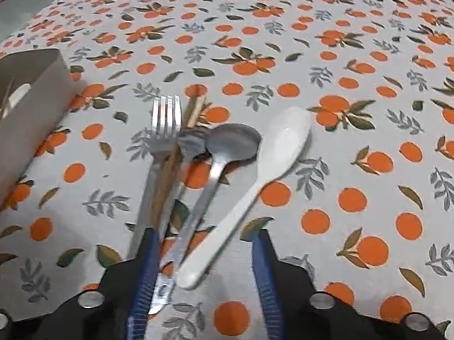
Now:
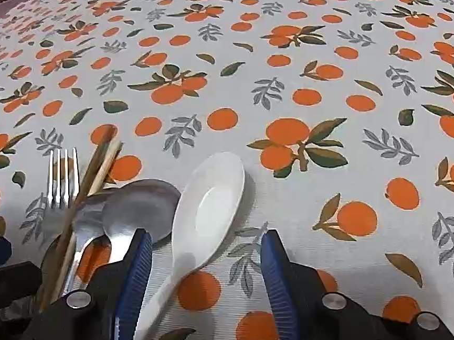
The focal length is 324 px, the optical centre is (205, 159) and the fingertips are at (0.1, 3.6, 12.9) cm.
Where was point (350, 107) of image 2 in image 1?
[378, 93]
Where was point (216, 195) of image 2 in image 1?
[288, 135]
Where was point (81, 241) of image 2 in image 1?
[189, 155]
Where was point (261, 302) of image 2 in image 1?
[317, 203]
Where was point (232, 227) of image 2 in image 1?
[298, 157]
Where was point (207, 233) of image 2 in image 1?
[282, 159]
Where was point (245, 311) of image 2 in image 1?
[307, 208]
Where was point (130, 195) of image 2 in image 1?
[223, 132]
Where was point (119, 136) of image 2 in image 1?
[209, 93]
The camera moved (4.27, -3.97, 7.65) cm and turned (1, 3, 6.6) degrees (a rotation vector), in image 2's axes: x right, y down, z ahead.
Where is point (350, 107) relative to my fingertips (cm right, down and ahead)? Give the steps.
Same point in image 1: (378, 93)
Lens distortion: too large to triangulate
Depth by eye ≈ 20.6 cm
Right of the camera ≈ 10.0 cm
Down from the camera ≈ -3.7 cm
From the fingertips = (right, down, depth) - fingertips = (10.0, -3.7, 20.6) - (0.1, 3.6, 12.9) = (9.9, -7.3, 7.7) cm
Between the fingers? no
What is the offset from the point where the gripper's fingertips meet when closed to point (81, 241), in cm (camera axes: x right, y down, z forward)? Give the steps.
Same point in image 1: (189, 155)
Lens distortion: too large to triangulate
Depth by eye ≈ 16.1 cm
Right of the camera ≈ -6.7 cm
Down from the camera ≈ 4.4 cm
From the fingertips = (right, down, depth) - fingertips = (-6.7, 4.4, 16.1) - (0.1, 3.6, 12.9) = (-6.8, 0.8, 3.2) cm
Between the fingers? no
